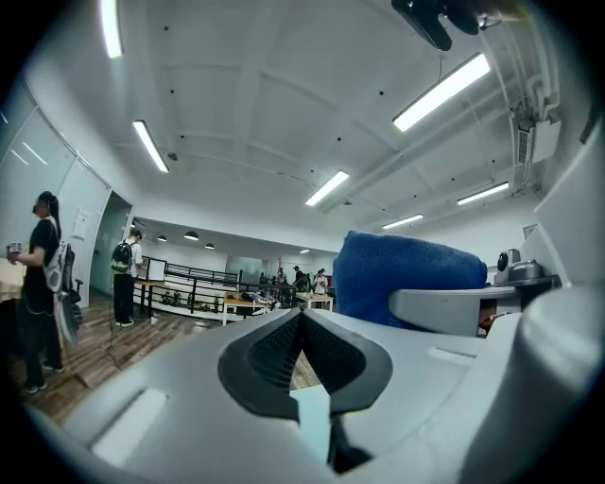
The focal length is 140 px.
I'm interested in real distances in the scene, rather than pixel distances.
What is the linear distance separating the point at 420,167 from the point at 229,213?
4665mm

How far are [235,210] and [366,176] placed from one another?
3.365 m

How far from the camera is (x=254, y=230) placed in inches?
147.01

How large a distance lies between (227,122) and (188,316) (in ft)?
13.673

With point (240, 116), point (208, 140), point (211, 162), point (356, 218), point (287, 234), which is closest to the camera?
point (240, 116)

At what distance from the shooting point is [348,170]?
9.601 ft

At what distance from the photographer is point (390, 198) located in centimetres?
350.0

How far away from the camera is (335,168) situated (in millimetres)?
2945

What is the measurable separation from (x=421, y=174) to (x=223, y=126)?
163.22 inches

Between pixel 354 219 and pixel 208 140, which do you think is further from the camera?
pixel 354 219

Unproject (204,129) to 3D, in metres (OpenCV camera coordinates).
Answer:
(-1.859, -2.117, 2.019)

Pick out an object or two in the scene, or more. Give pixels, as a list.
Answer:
- cloth (406,274)
- person (43,274)

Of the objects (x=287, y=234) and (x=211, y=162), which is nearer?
(x=211, y=162)

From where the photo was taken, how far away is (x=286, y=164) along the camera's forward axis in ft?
9.896

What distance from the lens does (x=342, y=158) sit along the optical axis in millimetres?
2634

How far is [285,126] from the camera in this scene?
6.898 feet

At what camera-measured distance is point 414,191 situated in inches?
117.63

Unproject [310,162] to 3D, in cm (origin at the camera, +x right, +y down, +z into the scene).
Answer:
(19.9, -165.8, 285.6)
